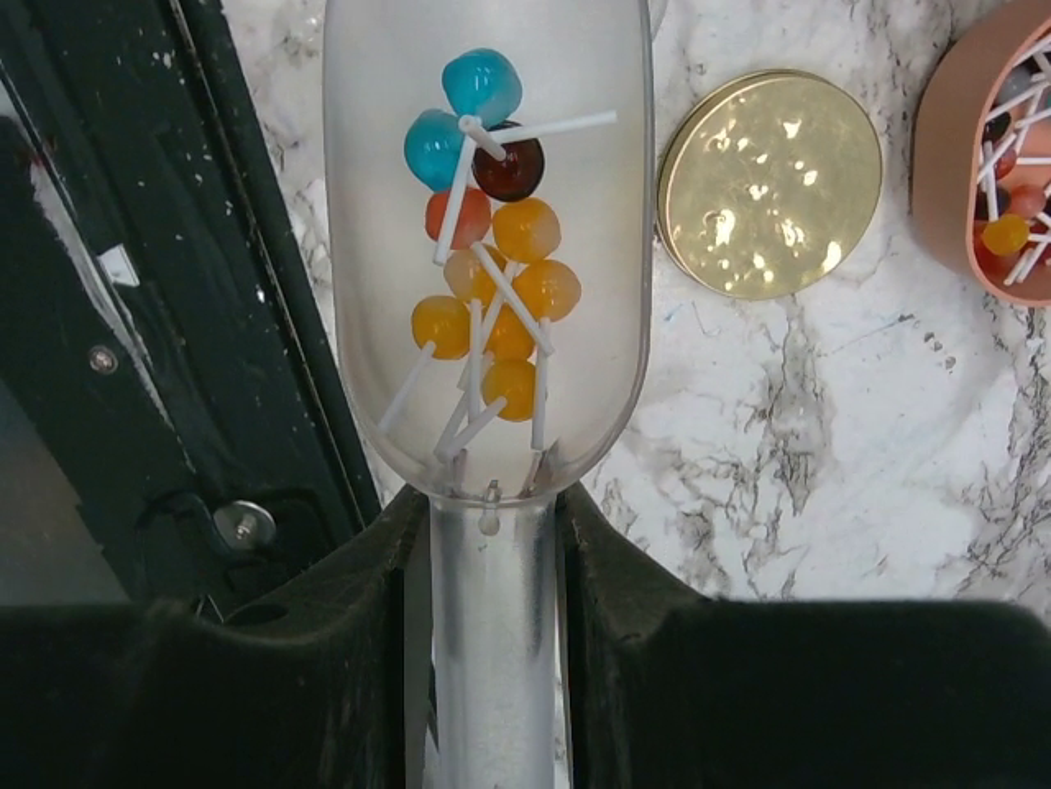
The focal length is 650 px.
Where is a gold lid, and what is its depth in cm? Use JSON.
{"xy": [772, 171], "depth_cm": 23.9}
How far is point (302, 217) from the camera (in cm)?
25.0
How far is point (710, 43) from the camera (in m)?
0.226
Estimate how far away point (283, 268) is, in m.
0.260
